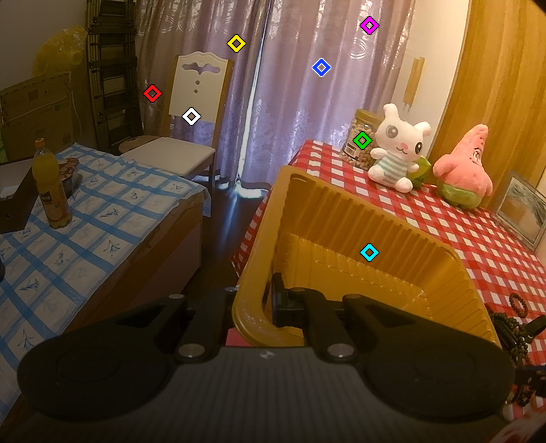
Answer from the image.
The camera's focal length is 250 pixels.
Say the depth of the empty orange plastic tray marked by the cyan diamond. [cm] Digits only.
28.4
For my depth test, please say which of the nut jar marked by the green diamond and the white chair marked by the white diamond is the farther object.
white chair
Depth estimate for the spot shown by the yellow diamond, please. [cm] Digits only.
128.3
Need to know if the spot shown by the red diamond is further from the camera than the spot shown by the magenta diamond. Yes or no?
yes
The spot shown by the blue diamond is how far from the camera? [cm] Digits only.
127.6
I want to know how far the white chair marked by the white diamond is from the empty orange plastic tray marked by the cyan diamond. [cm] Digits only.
131.9
